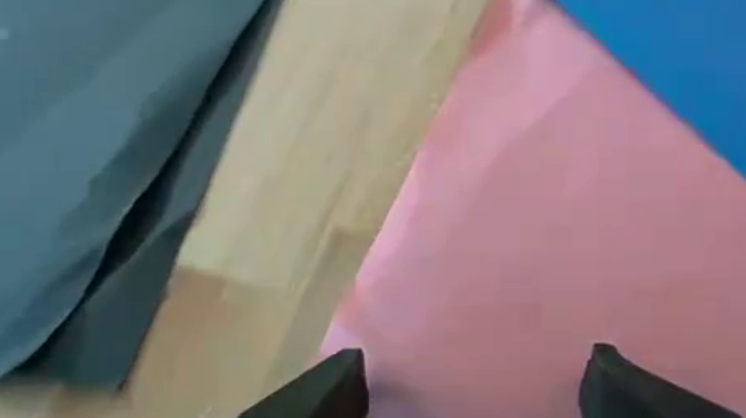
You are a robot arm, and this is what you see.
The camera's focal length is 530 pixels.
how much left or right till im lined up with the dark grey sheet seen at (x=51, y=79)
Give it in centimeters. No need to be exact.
About 11 cm to the left, I think.

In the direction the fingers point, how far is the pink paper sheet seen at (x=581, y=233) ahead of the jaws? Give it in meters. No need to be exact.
0.02 m or so.

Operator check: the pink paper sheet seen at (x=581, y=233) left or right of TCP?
Hmm, right.

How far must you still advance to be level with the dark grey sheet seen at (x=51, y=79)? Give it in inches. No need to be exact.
Roughly 2 in.

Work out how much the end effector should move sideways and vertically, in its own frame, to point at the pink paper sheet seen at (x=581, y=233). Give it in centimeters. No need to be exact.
Shift 3 cm to the right and 3 cm up.

